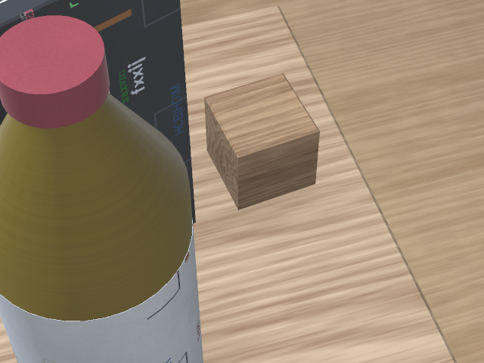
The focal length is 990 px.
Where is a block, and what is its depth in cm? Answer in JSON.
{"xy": [262, 140], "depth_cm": 44.6}
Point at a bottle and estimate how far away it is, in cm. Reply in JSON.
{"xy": [88, 211], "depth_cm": 27.8}
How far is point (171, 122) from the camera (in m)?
0.405
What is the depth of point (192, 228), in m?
0.322
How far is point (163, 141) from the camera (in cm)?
30.8
